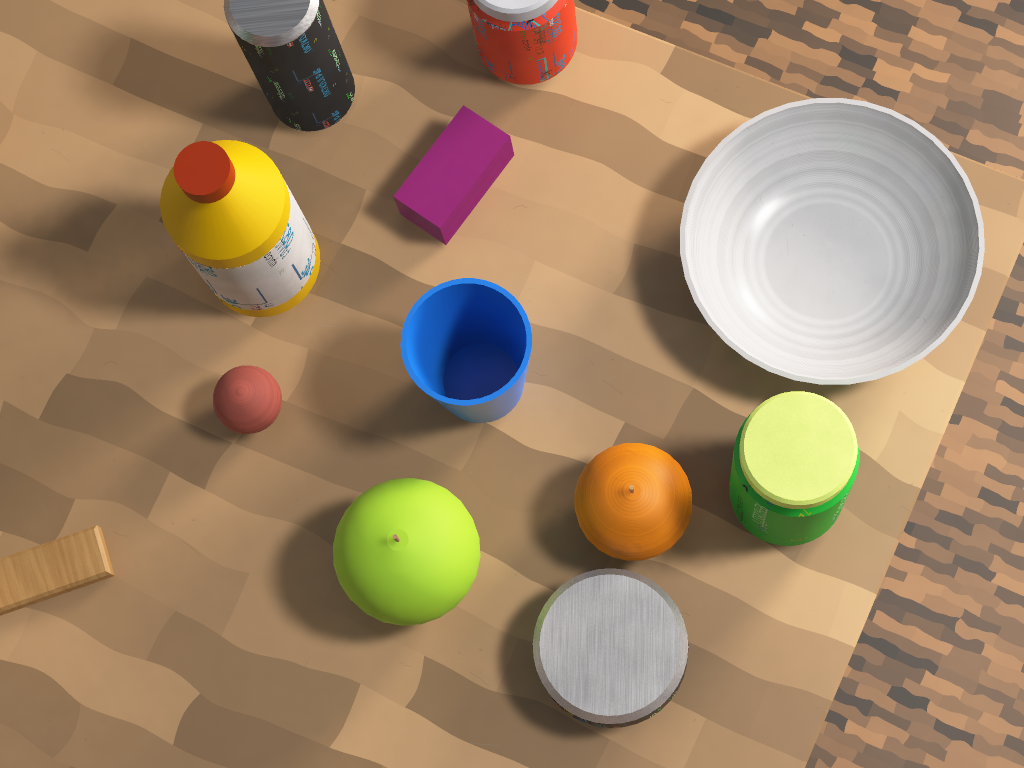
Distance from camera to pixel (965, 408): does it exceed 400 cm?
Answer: Nope.
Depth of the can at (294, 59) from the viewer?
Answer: ~110 cm.
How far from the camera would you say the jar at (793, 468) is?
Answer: ~101 cm.
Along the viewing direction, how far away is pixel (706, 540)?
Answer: ~113 cm.
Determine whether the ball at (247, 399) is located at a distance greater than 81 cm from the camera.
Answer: Yep.
